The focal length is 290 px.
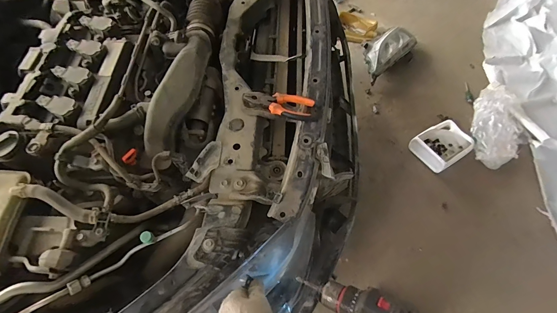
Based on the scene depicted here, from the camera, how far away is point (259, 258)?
51.2cm

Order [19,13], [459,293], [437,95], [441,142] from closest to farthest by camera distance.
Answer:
[19,13] → [459,293] → [441,142] → [437,95]

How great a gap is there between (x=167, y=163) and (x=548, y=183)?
5.768ft

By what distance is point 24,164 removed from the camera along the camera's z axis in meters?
0.556

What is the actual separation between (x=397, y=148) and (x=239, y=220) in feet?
4.314

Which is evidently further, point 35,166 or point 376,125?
point 376,125

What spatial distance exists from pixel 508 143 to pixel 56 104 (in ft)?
6.117

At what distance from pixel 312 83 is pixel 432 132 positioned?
121.3 cm

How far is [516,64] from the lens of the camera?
1948mm

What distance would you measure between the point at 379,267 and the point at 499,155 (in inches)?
33.43

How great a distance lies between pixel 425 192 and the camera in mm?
1445

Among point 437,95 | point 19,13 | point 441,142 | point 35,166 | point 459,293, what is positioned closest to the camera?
point 35,166

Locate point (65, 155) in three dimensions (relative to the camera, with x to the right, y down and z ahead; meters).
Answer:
(-0.390, -0.003, 0.536)

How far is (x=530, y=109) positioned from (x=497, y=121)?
40.0 cm

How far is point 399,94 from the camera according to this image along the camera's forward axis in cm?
176.6

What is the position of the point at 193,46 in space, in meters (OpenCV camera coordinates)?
(-0.198, -0.258, 0.683)

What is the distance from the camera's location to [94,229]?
50.2cm

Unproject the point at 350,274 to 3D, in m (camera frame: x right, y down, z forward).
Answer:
(0.306, 0.501, 1.243)

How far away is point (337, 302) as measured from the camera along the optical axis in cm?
42.7

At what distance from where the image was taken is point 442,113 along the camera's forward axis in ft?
5.613

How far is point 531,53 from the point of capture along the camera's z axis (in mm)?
1889

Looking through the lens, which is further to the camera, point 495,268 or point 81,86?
point 495,268

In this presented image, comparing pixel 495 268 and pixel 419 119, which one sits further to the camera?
pixel 419 119
